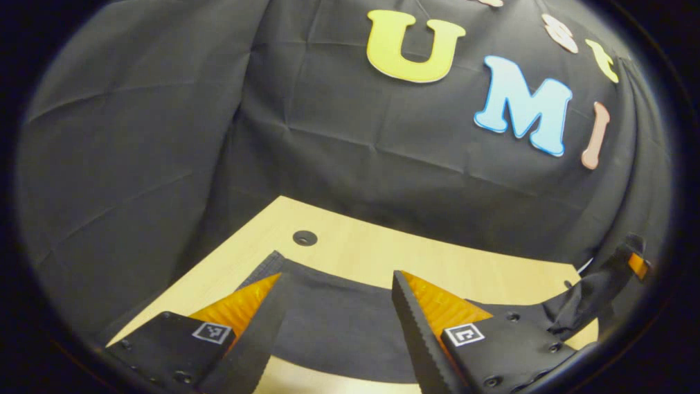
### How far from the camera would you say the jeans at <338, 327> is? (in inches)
It's about 12 in away.

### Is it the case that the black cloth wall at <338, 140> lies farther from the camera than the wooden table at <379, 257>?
yes

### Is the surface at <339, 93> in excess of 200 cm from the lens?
no

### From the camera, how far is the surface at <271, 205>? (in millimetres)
Approximately 613 mm.

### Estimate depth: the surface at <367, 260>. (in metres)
Around 0.48 m.

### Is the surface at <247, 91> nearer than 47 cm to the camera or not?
no

